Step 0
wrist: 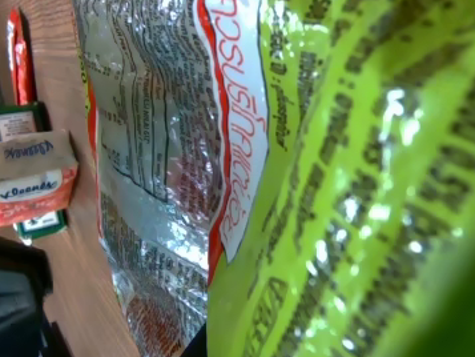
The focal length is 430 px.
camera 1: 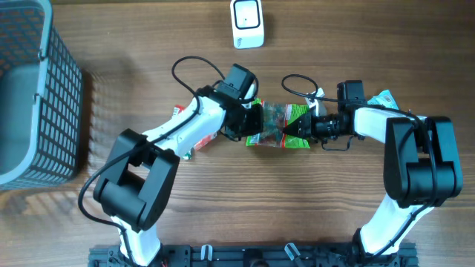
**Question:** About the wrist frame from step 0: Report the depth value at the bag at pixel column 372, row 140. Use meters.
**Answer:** 0.046 m

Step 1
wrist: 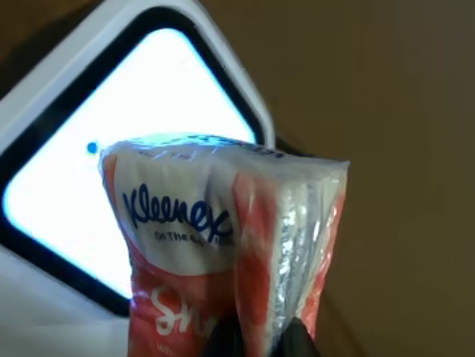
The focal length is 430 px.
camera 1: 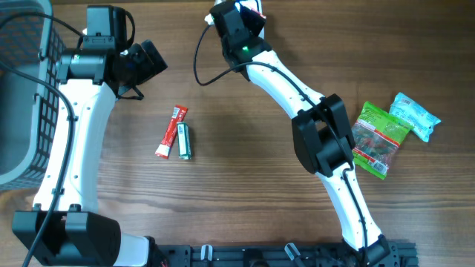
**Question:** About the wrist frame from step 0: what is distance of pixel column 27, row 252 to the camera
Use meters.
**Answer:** 0.136 m

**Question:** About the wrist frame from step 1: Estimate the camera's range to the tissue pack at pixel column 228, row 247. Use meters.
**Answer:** 0.086 m

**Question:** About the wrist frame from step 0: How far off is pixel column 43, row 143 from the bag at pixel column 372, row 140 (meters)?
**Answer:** 0.238 m

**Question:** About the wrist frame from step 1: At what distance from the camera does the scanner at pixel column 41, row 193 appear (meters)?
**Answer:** 0.117 m

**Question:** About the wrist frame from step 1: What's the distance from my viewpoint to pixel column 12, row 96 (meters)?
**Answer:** 0.110 m

